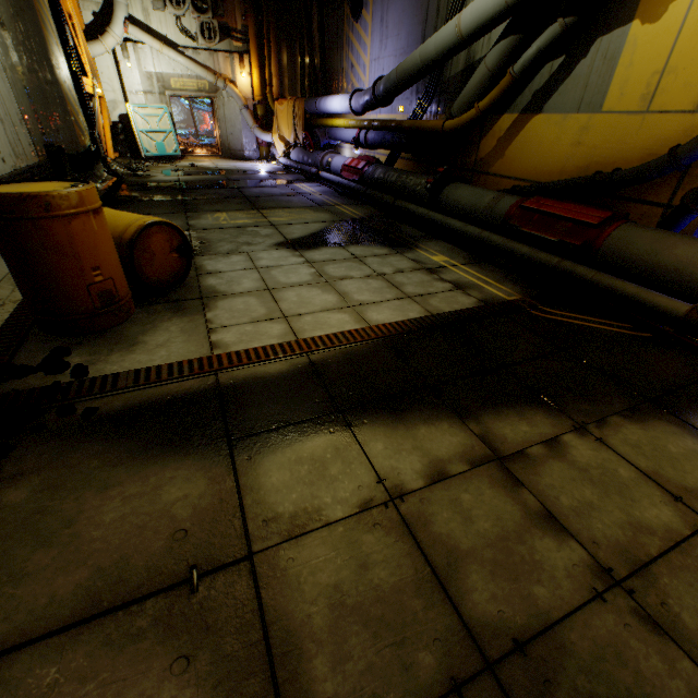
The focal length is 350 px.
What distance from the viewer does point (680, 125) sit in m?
4.45

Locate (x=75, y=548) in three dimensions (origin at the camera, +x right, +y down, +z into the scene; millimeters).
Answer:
(-1271, 926, 1624)

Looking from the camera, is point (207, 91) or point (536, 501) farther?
point (207, 91)

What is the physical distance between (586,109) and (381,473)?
6.58m

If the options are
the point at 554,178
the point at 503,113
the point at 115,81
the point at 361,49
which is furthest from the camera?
the point at 115,81

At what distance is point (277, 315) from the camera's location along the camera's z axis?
362 cm

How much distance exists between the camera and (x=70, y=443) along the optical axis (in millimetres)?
2135

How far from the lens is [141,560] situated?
5.22 feet

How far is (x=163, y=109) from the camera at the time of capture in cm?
1506

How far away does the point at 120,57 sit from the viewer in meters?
13.8

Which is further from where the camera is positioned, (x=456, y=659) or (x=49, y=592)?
(x=49, y=592)

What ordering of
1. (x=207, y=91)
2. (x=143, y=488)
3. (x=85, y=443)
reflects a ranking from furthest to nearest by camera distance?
(x=207, y=91) → (x=85, y=443) → (x=143, y=488)

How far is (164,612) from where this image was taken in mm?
1427

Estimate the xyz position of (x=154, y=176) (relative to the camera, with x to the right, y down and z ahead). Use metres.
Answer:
(-6.43, -5.71, 11.53)

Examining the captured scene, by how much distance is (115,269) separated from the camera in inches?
126

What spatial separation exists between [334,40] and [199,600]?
1630 cm

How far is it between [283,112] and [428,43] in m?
10.5

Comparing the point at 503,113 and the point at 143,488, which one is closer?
the point at 143,488

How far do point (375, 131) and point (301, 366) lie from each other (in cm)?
942

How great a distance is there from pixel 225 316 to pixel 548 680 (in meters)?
3.40

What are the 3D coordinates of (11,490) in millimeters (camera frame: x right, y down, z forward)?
(-1797, 752, 1858)

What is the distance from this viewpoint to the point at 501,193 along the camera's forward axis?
19.7 ft

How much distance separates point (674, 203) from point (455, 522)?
552 centimetres
